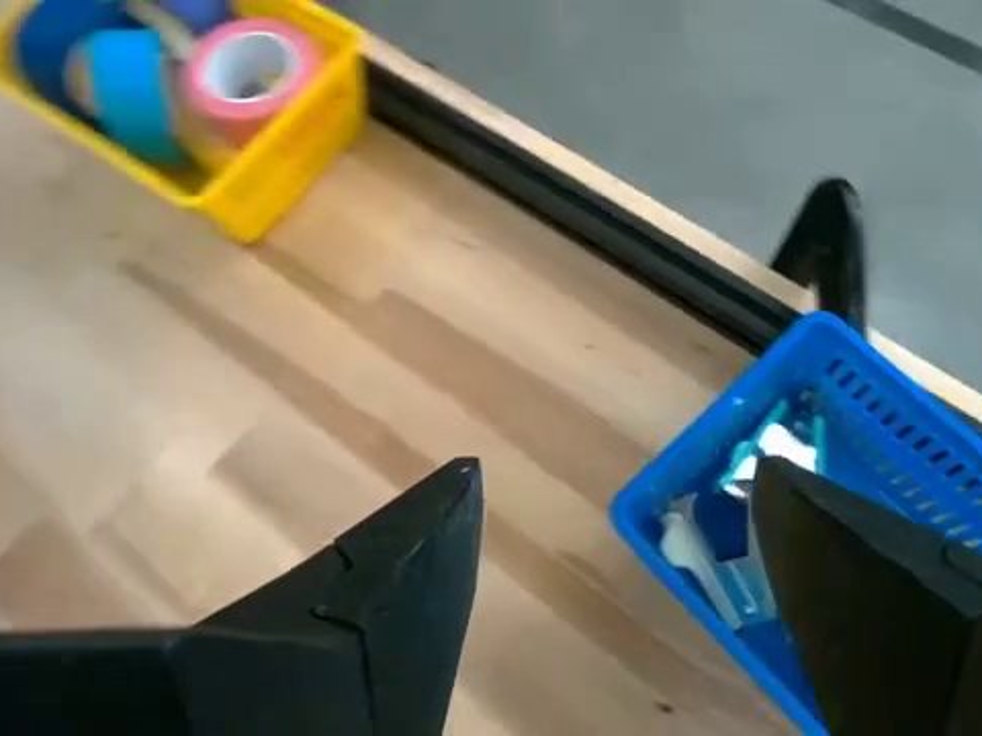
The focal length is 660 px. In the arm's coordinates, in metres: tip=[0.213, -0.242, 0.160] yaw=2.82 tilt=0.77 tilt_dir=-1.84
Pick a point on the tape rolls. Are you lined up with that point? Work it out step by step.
Tape rolls: pixel (234, 60)
Going straight down, the gripper lands at: (612, 582)
Gap right in the picture ≈ -0.167 m
Gap up in the picture ≈ 0.220 m
Picture right, in the arm's axes = (cos(yaw), sin(yaw)) = (cos(2.82), sin(2.82)) = (-0.949, 0.316)
Picture up, in the arm's axes = (-sin(yaw), cos(yaw)) = (-0.316, -0.949)
Move = gap right × picture right + gap up × picture up = -0.167 × (-0.949, 0.316) + 0.220 × (-0.316, -0.949) = (0.089, -0.262) m
Goal = tip + move = (0.213, -0.242) + (0.089, -0.262) = (0.302, -0.504) m
Length of the move = √(0.089² + (-0.262)²) = 0.277 m
Lined up (within 0.02 m)? 0.277 ≥ 0.02, so no
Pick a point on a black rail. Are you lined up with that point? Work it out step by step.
Black rail: pixel (573, 195)
Going straight down, the gripper lands at: (612, 582)
Gap right in the picture ≈ -0.014 m
Gap up in the picture ≈ 0.175 m
Picture right, in the arm's axes = (cos(yaw), sin(yaw)) = (cos(2.82), sin(2.82)) = (-0.949, 0.316)
Picture up, in the arm's axes = (-sin(yaw), cos(yaw)) = (-0.316, -0.949)
Move = gap right × picture right + gap up × picture up = -0.014 × (-0.949, 0.316) + 0.175 × (-0.316, -0.949) = (-0.042, -0.170) m
Goal = tip + move = (0.213, -0.242) + (-0.042, -0.170) = (0.171, -0.412) m
Length of the move = √((-0.042)² + (-0.170)²) = 0.175 m
Lined up (within 0.02 m)? 0.175 ≥ 0.02, so no
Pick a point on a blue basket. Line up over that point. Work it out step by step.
Blue basket: pixel (921, 491)
Going straight down, the gripper lands at: (612, 582)
Gap right in the picture ≈ 0.122 m
Gap up in the picture ≈ 0.032 m
Picture right, in the arm's axes = (cos(yaw), sin(yaw)) = (cos(2.82), sin(2.82)) = (-0.949, 0.316)
Picture up, in the arm's axes = (-sin(yaw), cos(yaw)) = (-0.316, -0.949)
Move = gap right × picture right + gap up × picture up = 0.122 × (-0.949, 0.316) + 0.032 × (-0.316, -0.949) = (-0.126, 0.008) m
Goal = tip + move = (0.213, -0.242) + (-0.126, 0.008) = (0.087, -0.234) m
Length of the move = √((-0.126)² + 0.008²) = 0.126 m
Lined up before the move (within 0.02 m)? 0.126 ≥ 0.02, so no
